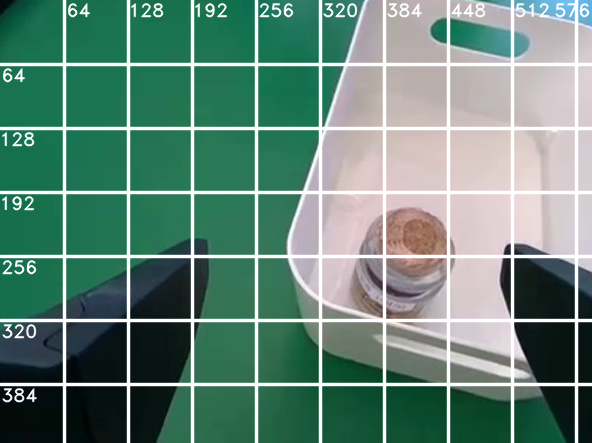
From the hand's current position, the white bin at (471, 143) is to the right.
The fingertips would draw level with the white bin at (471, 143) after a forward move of 20.8 cm.
